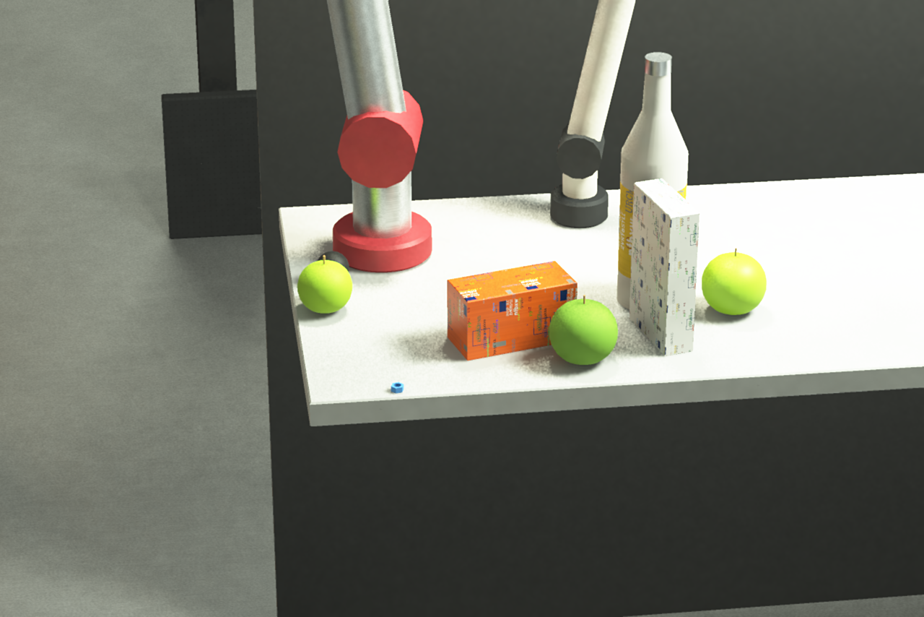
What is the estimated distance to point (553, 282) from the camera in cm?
278.0

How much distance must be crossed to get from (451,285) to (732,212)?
0.504 meters

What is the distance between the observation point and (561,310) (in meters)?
2.744

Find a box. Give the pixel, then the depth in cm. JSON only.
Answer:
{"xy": [664, 266], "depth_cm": 274.1}

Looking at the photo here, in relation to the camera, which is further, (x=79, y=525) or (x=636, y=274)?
(x=79, y=525)

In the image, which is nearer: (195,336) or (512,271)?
(512,271)

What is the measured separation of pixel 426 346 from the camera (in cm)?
280.2

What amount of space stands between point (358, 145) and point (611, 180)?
0.666 metres

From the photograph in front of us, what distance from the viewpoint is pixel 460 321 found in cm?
277.0

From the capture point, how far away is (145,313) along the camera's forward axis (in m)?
4.732

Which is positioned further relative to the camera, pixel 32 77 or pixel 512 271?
pixel 32 77

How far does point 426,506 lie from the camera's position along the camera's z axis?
145.00 inches

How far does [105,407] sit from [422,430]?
97.2cm

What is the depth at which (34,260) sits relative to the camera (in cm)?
494.1

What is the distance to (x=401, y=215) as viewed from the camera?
2.972 m

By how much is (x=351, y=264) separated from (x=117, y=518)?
1.246 metres

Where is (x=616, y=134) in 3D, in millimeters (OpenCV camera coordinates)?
(214, -241, 3452)

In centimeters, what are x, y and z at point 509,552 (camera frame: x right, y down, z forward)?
(7.1, 36.6, 373.8)
